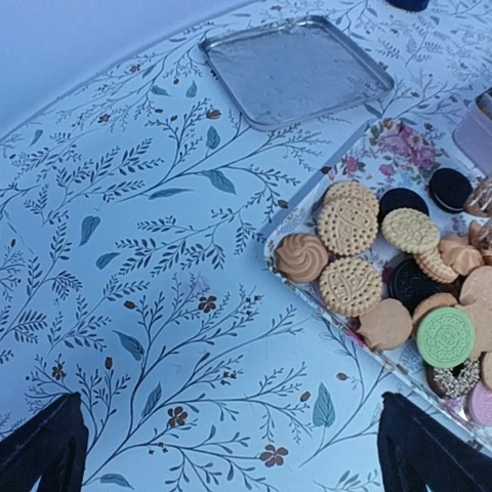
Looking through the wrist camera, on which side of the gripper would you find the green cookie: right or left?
right
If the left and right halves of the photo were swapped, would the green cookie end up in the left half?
yes
